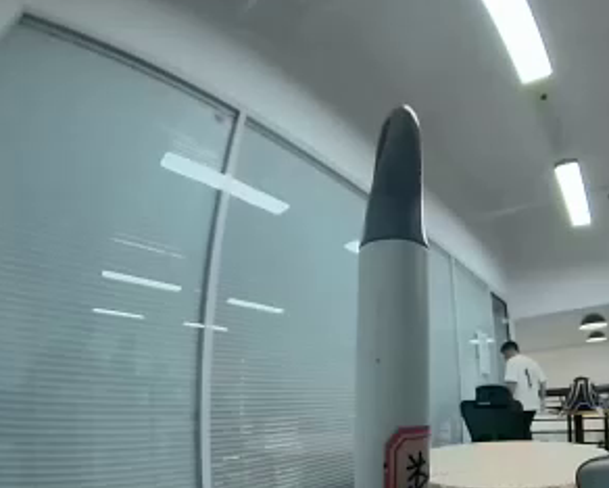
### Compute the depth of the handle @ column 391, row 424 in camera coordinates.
7.4 centimetres.

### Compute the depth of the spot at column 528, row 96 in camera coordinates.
237.7 centimetres.

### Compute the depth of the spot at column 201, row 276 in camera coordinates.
123.3 centimetres.

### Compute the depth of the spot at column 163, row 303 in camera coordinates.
111.2 centimetres.

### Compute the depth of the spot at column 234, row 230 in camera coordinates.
139.5 centimetres.

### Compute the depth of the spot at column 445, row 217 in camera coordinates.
287.6 centimetres.

